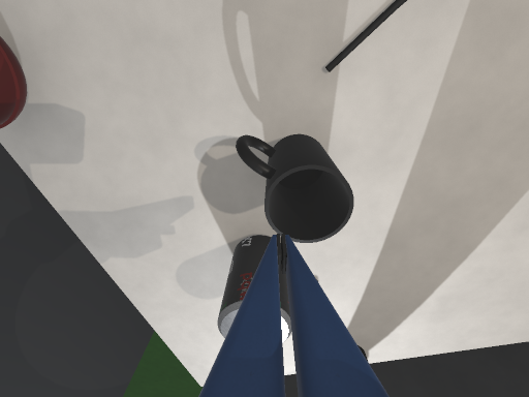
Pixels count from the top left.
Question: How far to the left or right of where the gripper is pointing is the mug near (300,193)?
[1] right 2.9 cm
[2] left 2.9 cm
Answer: 1

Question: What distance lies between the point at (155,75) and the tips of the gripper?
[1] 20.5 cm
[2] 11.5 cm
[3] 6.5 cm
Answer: 1

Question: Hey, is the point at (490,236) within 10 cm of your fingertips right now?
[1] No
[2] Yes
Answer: 1

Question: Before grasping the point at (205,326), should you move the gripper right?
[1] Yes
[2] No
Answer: 2

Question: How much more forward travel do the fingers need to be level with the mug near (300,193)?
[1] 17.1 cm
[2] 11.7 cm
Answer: 2

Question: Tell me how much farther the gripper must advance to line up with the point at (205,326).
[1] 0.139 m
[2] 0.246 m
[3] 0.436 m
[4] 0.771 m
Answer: 1

